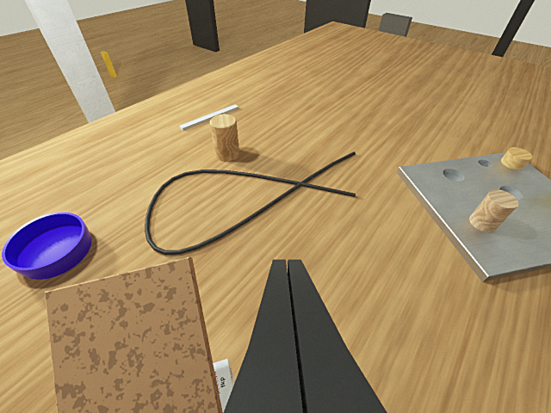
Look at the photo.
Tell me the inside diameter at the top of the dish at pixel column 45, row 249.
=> 0.06 meters.
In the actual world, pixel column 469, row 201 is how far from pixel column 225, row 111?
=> 0.36 meters.
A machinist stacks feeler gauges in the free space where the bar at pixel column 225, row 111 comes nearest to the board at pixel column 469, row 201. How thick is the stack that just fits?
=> 0.27 meters.
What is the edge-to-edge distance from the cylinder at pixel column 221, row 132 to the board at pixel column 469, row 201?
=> 0.21 meters.
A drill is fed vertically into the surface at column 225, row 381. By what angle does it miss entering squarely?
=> 0 deg.
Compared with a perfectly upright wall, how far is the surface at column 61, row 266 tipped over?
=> 6 deg.
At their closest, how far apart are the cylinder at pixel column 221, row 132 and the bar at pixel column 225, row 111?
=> 0.08 meters.
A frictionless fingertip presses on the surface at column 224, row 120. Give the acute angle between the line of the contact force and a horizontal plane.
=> 90 deg.
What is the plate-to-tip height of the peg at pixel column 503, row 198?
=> 0.04 meters.
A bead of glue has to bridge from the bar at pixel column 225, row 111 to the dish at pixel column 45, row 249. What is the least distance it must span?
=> 0.20 meters.
